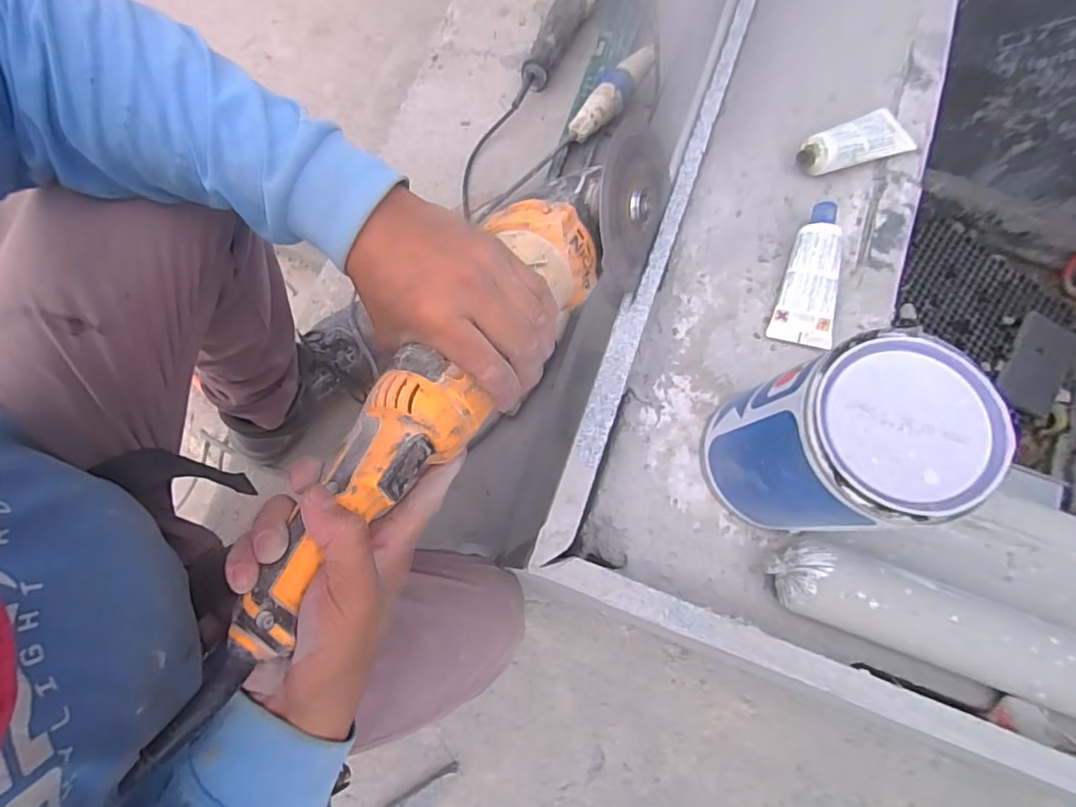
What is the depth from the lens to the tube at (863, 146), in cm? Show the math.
Edge pixels: (795, 161), (906, 131)
True size across the view ~ 9.3 cm
Size in the image = sqrt((906 - 795)**2 + (161 - 131)**2) = 115 px
Focal length ~ 560 px
Distance = focal length * true size / size in the image = 560 * 9.3 / 115 = 45.3 cm
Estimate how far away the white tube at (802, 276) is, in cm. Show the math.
Edge pixels: (826, 201), (797, 345)
True size across the view ~ 11.1 cm
Size in the image = sqrt((826 - 797)**2 + (345 - 201)**2) = 147 px
Distance = focal length * true size / size in the image = 560 * 11.1 / 147 = 42.3 cm
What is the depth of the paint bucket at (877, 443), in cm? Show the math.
Edge pixels: (700, 445), (1012, 420)
True size across the view ~ 18.8 cm
Size in the image = sqrt((1012 - 700)**2 + (445 - 420)**2) = 313 px
Distance = focal length * true size / size in the image = 560 * 18.8 / 313 = 33.6 cm
